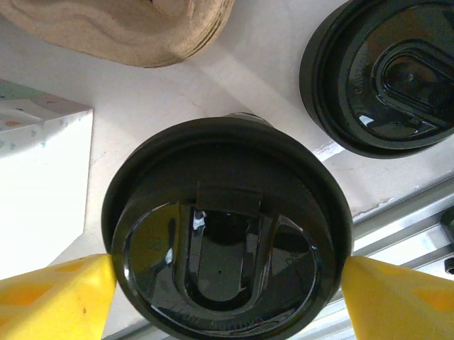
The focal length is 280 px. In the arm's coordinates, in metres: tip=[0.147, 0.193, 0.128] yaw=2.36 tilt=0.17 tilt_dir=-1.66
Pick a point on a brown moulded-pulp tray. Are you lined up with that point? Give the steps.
Brown moulded-pulp tray: at (128, 28)
Spot straight below the gripper: (229, 269)
Gap right in the image ≈ -0.046 m
Gap up in the image ≈ 0.081 m
Image right, in the arm's axes = (cos(yaw), sin(yaw)) = (cos(2.36), sin(2.36)) = (-0.710, 0.704)
Image up, in the arm's axes = (-sin(yaw), cos(yaw)) = (-0.704, -0.710)
Move = gap right · image right + gap up · image up = -0.046 · (-0.710, 0.704) + 0.081 · (-0.704, -0.710) = (-0.024, -0.090) m
Target = tip + move = (0.147, 0.193) + (-0.024, -0.090) = (0.123, 0.103) m
Distance to move = √((-0.024)² + (-0.090)²) = 0.093 m
Lined up (within 0.02 m)? 0.093 ≥ 0.02, so no
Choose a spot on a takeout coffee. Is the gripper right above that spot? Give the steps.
Takeout coffee: at (227, 234)
Spot straight below the gripper: (229, 269)
Gap right in the image ≈ 0.000 m
Gap up in the image ≈ 0.020 m
Image right, in the arm's axes = (cos(yaw), sin(yaw)) = (cos(2.36), sin(2.36)) = (-0.710, 0.704)
Image up, in the arm's axes = (-sin(yaw), cos(yaw)) = (-0.704, -0.710)
Move = gap right · image right + gap up · image up = 0.000 · (-0.710, 0.704) + 0.020 · (-0.704, -0.710) = (-0.014, -0.014) m
Target = tip + move = (0.147, 0.193) + (-0.014, -0.014) = (0.133, 0.179) m
Distance to move = √((-0.014)² + (-0.014)²) = 0.01980 m
Lined up (within 0.02 m)? 0.01980 < 0.02, so yes
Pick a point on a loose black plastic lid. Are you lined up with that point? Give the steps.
Loose black plastic lid: at (383, 78)
Spot straight below the gripper: (229, 269)
Gap right in the image ≈ 0.067 m
Gap up in the image ≈ 0.061 m
Image right, in the arm's axes = (cos(yaw), sin(yaw)) = (cos(2.36), sin(2.36)) = (-0.710, 0.704)
Image up, in the arm's axes = (-sin(yaw), cos(yaw)) = (-0.704, -0.710)
Move = gap right · image right + gap up · image up = 0.067 · (-0.710, 0.704) + 0.061 · (-0.704, -0.710) = (-0.091, 0.004) m
Target = tip + move = (0.147, 0.193) + (-0.091, 0.004) = (0.056, 0.197) m
Distance to move = √((-0.091)² + 0.004²) = 0.091 m
Lined up (within 0.02 m)? 0.091 ≥ 0.02, so no
